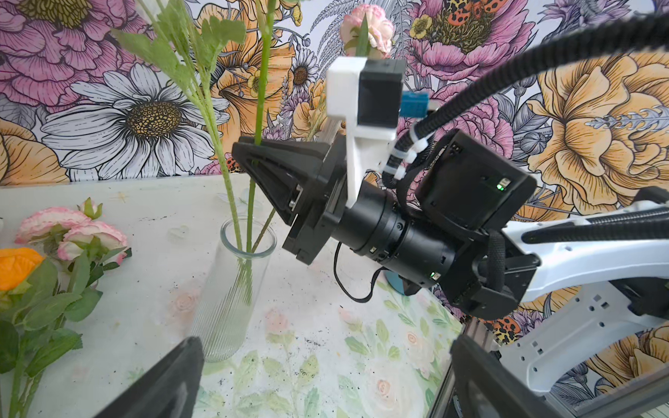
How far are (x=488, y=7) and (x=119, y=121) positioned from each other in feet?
2.91

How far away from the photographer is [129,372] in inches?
12.59

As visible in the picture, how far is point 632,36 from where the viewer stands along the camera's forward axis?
86 millimetres

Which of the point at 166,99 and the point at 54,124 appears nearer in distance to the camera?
the point at 54,124

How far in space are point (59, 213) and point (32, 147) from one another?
181 millimetres

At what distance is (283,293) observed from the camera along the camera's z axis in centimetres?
51.7

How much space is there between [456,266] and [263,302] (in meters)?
0.37

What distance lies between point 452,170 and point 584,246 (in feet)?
0.54

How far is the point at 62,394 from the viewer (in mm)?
280

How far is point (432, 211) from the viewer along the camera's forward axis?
0.20m

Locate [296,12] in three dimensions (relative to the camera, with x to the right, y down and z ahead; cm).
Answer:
(-9.5, -45.6, 62.7)

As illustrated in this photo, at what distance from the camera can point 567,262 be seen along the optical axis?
237 mm

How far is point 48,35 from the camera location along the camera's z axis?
0.37m

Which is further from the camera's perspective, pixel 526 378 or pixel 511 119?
pixel 511 119

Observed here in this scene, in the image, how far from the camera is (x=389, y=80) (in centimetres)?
14.1

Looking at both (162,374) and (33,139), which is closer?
(162,374)

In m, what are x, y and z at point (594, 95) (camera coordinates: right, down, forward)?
(0.558, -0.227, 0.561)
